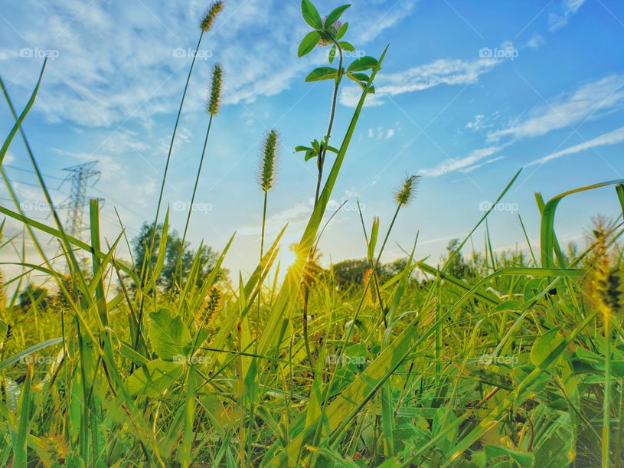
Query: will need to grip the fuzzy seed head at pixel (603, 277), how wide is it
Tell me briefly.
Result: 0.013 metres, roughly.
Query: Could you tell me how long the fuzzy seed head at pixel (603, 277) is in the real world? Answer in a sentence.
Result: It's 0.042 metres long.
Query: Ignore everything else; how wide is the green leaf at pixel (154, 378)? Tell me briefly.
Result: About 0.022 metres, judging by the image.
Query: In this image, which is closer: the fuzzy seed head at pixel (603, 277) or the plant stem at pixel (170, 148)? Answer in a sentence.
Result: The fuzzy seed head is the nearer one.
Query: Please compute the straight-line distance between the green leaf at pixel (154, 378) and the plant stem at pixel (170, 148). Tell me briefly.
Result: Around 0.222 metres.
